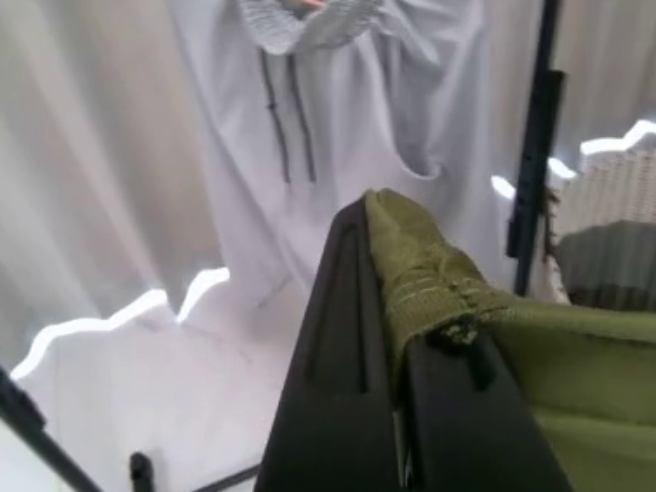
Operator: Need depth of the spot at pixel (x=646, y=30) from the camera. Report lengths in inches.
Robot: 58.3 inches
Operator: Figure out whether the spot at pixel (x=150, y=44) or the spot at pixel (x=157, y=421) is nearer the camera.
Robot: The spot at pixel (x=150, y=44)
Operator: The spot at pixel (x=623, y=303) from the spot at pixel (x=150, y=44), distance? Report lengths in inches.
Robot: 42.7 inches
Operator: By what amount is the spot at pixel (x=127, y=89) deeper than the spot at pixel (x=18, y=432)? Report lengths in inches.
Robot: 16.6 inches
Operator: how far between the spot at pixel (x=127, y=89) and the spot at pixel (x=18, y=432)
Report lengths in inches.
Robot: 26.8 inches
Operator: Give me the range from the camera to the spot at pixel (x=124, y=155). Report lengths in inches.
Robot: 46.7 inches
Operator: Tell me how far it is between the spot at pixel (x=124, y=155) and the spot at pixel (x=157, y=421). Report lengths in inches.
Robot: 22.6 inches
